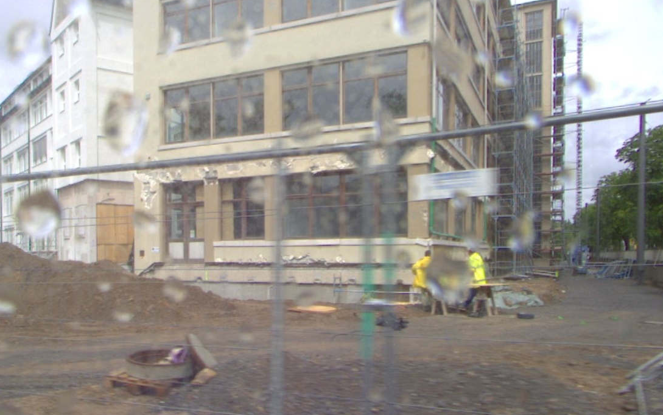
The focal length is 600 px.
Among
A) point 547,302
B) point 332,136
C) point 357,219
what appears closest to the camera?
point 547,302

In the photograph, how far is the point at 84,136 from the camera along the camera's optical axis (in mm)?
37102

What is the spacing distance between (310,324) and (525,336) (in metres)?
4.57

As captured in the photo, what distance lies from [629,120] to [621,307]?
20.6 m

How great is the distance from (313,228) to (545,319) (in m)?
10.7

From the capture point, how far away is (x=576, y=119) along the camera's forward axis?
232cm

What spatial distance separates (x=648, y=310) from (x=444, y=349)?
12.1 metres

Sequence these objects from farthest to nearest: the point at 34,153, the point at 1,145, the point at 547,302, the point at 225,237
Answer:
1. the point at 1,145
2. the point at 34,153
3. the point at 225,237
4. the point at 547,302

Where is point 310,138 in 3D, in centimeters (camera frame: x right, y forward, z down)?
(-93, 2414, -260)

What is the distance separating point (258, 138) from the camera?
24.9 meters

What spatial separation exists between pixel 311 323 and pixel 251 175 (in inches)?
456

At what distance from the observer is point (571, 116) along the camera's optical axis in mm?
2283

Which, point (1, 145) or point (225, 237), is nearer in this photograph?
point (225, 237)

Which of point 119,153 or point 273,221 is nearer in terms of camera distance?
point 273,221

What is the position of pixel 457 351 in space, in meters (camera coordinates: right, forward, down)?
(2.03, 10.14, 2.29)

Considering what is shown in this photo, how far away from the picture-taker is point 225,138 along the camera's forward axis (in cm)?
2565

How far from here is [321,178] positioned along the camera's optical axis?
2479 centimetres

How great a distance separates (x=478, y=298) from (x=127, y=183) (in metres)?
28.5

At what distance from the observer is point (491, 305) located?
16.0 m

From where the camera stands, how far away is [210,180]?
25.7 metres

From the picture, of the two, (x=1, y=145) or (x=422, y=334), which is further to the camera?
(x=1, y=145)

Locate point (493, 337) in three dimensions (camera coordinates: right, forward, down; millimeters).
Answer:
(3146, 12352, 2497)

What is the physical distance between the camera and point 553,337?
12587 mm
